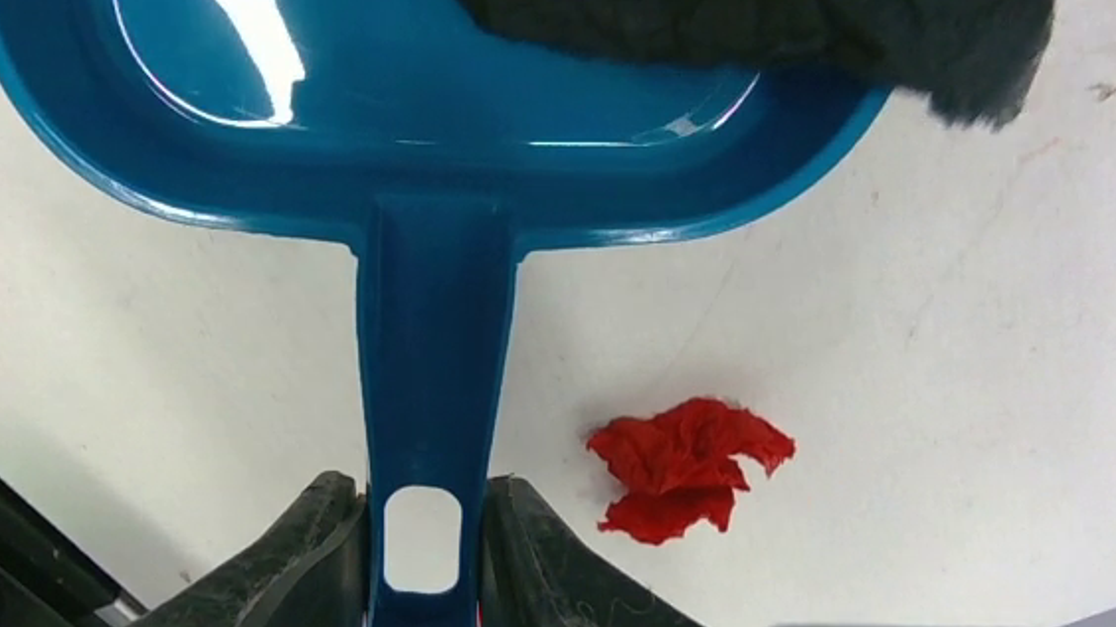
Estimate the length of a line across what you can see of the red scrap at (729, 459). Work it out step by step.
Actual span ≈ 4.6 cm
Opposite edges: (623, 482), (795, 446)
Span in the image = √((795 − 623)² + (482 − 446)²) = 176 px
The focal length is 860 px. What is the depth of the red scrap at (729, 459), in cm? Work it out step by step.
Distance from the camera = focal length × actual span ÷ span in the image = 860 × 4.6 ÷ 176 = 22.5 cm
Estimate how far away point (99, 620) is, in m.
0.261
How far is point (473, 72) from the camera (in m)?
0.123
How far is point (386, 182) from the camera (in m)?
0.119
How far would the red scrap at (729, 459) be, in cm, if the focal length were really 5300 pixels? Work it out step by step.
Distance from the camera = focal length × actual span ÷ span in the image = 5300 × 4.6 ÷ 176 = 138.5 cm
